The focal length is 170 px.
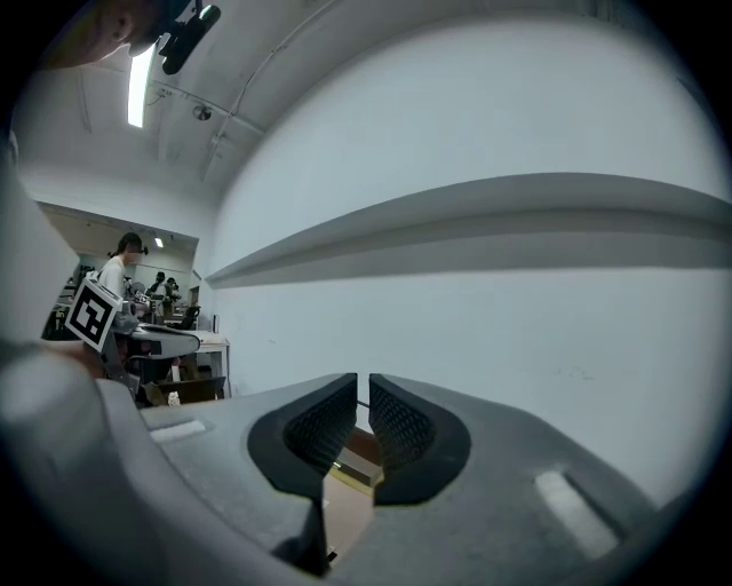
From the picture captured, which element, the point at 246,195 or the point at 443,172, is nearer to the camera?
the point at 443,172

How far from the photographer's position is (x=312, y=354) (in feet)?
2.379

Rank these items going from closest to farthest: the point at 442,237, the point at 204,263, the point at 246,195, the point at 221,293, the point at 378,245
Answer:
the point at 442,237
the point at 378,245
the point at 246,195
the point at 221,293
the point at 204,263

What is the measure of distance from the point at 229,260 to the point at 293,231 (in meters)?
0.949

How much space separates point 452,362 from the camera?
1.398 ft

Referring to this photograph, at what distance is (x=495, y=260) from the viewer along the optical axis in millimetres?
389

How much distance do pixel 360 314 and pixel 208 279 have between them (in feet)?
8.715

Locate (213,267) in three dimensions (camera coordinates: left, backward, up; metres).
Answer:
(1.733, -1.595, 0.279)

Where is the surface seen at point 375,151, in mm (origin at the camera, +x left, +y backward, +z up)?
(-31, -436, 419)

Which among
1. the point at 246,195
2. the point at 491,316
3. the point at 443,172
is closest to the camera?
the point at 443,172

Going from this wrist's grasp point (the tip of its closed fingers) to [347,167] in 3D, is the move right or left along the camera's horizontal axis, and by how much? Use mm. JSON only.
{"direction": "left", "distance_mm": 53}

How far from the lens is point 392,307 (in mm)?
541

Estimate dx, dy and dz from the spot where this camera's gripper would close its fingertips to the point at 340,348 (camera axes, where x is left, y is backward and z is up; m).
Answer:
(0.090, -0.536, -0.164)

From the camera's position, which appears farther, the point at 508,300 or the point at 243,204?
the point at 243,204

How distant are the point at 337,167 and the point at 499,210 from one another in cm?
51.7

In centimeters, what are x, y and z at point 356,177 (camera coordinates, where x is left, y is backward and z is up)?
(2.7, -46.3, 34.0)

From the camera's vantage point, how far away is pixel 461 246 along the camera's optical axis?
442 mm

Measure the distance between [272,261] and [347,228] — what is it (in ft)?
2.260

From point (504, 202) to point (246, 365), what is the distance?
1.721 meters

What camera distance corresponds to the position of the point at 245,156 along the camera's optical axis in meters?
1.626

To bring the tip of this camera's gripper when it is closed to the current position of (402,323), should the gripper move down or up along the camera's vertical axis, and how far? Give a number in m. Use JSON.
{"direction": "down", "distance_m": 0.044}

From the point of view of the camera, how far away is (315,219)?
0.544 metres

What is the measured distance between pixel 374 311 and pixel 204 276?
2893 millimetres

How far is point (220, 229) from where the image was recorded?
1.617 m

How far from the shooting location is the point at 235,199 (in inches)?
54.24

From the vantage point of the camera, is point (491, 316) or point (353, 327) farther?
point (353, 327)

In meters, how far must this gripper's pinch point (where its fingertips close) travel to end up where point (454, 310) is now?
0.415
